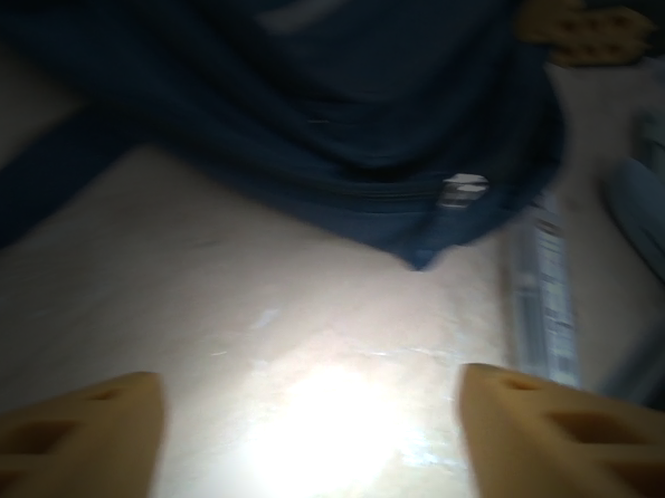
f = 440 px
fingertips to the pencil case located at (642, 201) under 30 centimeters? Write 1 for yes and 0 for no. 0
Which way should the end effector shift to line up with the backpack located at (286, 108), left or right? Left
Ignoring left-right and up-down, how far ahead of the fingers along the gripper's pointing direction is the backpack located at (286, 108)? 10.4 centimeters
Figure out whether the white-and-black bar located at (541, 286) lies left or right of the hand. Right
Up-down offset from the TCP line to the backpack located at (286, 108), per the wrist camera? Up 3.9 centimeters
